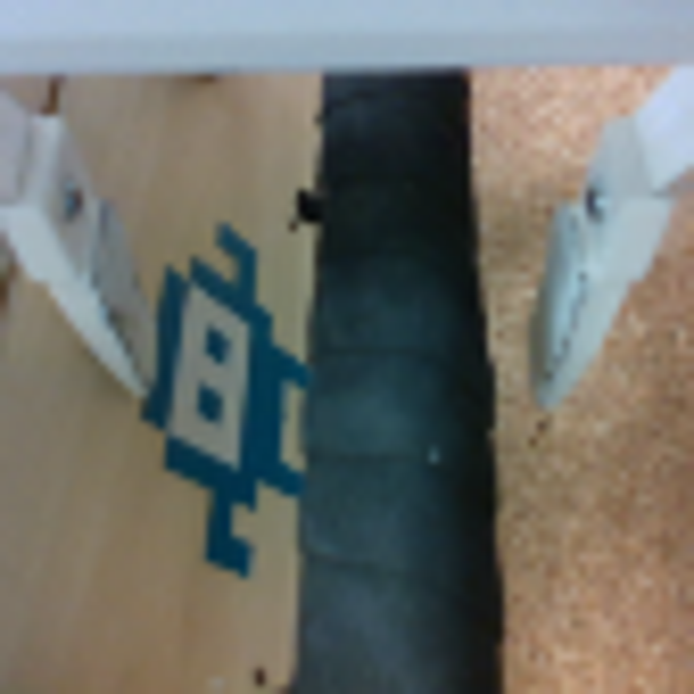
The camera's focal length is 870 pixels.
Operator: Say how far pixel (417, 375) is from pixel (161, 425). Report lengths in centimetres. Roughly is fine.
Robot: approx 8cm
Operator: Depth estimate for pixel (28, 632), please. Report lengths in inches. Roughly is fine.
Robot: 6in, roughly.
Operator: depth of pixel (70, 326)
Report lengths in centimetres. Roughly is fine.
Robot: Maybe 17cm.
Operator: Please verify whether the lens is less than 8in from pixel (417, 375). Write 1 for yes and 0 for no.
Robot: 1
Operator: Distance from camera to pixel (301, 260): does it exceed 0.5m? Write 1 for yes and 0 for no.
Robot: 0
